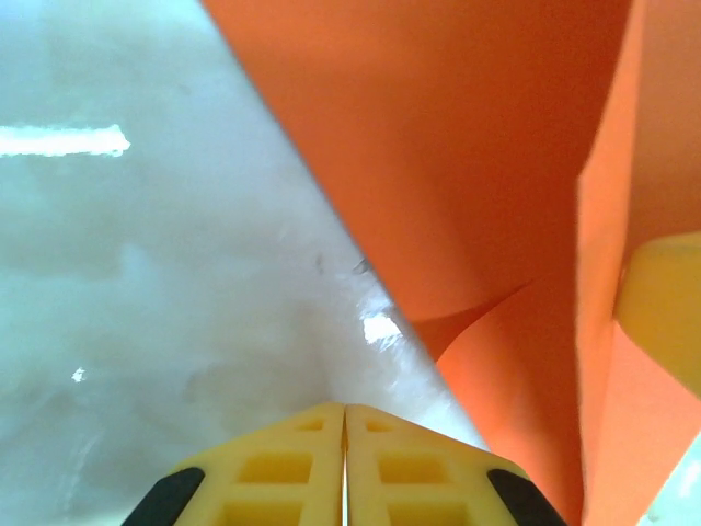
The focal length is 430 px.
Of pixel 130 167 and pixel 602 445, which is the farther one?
pixel 602 445

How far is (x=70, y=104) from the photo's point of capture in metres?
0.070

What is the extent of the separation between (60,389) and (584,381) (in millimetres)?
122

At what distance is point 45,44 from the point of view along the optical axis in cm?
6.7

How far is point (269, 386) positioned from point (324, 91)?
6.1 centimetres

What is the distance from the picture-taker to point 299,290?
3.52 inches

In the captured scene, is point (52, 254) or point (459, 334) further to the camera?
point (459, 334)

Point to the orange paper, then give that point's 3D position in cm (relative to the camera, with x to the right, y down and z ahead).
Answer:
[459,164], at (2.4, -2.1, 9.0)

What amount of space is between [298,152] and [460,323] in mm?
54

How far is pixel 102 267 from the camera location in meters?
0.078

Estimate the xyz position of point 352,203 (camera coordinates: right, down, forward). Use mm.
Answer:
(2, -13, 87)

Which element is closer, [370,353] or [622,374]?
[370,353]

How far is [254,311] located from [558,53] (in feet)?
0.271

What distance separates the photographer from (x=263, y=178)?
0.081 metres

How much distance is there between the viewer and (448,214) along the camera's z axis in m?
0.093

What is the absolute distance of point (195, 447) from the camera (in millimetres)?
93

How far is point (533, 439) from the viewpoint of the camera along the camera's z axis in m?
0.117

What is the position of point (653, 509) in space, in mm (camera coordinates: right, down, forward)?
(103, 81, 142)
